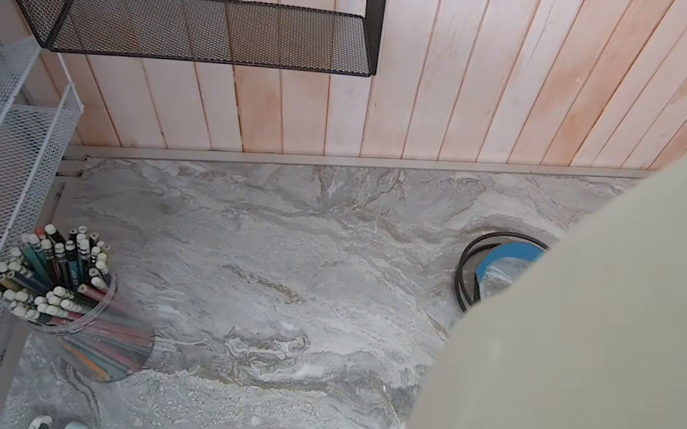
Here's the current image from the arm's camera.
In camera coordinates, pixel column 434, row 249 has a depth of 68.4 cm.
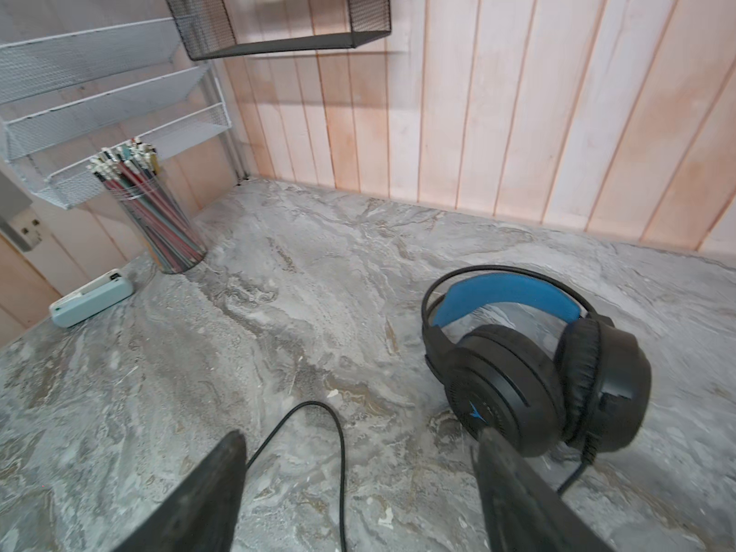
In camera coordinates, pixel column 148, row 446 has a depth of 31.8 cm.
